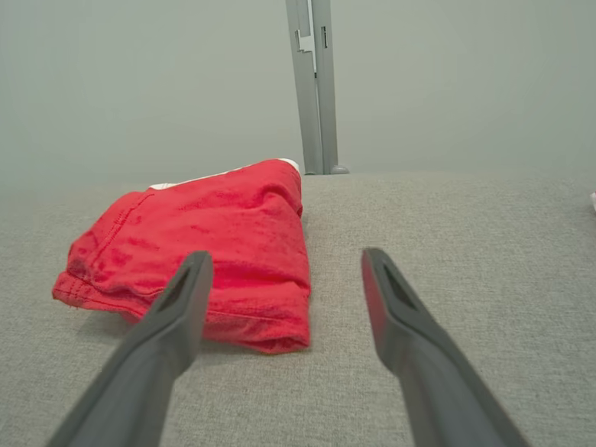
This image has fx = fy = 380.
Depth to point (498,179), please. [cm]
41
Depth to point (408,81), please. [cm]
69
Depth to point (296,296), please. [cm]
24
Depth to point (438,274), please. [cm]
28
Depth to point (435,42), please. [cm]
65
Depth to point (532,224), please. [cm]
32
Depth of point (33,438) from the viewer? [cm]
20
